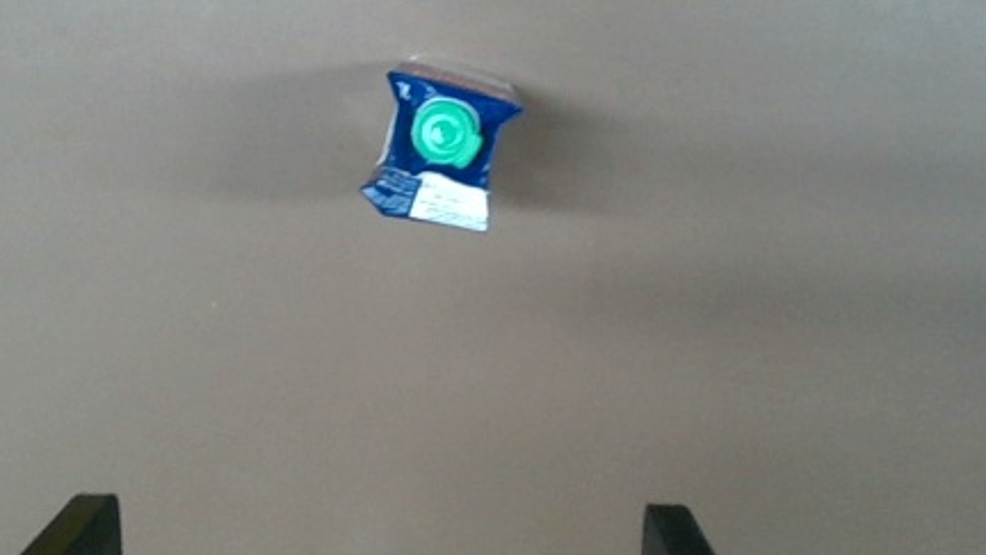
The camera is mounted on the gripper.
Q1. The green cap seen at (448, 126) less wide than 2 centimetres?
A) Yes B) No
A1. B

